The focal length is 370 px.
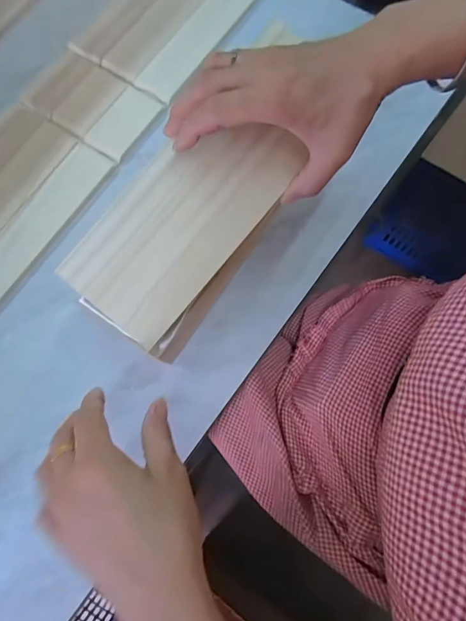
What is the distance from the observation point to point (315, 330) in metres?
0.44

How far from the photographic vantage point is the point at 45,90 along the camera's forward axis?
47.6 cm

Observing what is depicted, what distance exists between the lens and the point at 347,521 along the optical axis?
1.074 ft

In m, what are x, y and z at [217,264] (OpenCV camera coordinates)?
(-0.013, -0.038, 0.305)

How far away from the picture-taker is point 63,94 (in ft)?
1.56

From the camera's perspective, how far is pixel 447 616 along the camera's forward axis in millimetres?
154

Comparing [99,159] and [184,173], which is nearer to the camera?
[184,173]

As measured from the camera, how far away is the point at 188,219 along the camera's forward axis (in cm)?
29.9

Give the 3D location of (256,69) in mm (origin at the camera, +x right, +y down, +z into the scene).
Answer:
(16, -170, 262)

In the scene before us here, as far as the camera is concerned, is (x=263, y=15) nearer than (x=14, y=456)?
No

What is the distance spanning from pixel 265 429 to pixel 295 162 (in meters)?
0.26

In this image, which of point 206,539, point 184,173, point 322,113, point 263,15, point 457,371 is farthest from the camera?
point 206,539

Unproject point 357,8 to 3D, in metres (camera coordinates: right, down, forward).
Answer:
(0.166, -0.402, 0.500)

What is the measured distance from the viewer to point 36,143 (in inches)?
18.01

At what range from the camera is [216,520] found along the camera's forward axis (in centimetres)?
100.1

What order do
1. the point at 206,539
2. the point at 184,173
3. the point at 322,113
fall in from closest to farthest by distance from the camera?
the point at 322,113
the point at 184,173
the point at 206,539

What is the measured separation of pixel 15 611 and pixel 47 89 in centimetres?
58.2

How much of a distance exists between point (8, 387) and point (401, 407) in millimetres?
378

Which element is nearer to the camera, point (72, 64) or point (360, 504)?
point (360, 504)

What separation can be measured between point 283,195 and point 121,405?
257mm

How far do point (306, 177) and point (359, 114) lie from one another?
5.4cm

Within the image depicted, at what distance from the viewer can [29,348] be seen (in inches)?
15.52

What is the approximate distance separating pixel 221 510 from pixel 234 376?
80.2 cm
